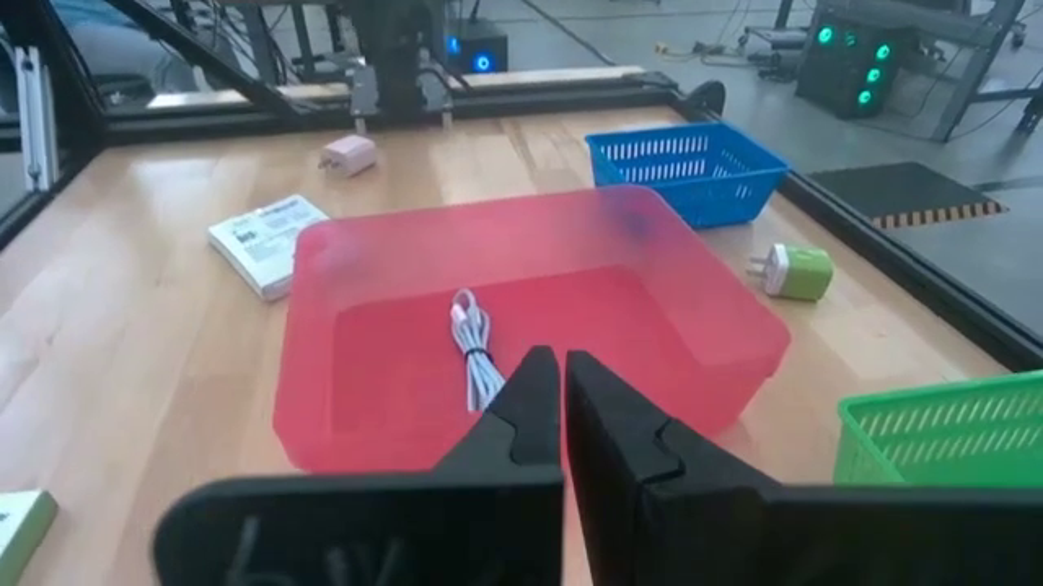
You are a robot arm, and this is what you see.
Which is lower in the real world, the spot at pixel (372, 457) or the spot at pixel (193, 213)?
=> spot at pixel (193, 213)
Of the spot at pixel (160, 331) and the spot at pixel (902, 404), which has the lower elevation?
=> spot at pixel (160, 331)
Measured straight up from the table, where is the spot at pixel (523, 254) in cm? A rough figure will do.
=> 2
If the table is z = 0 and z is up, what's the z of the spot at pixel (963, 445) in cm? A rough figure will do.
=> 2
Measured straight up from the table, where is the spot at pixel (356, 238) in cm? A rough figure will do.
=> 5
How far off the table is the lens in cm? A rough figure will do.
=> 25
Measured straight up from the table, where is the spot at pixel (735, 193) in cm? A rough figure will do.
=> 4
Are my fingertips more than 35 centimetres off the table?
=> no
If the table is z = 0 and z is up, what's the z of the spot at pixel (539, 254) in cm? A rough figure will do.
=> 2
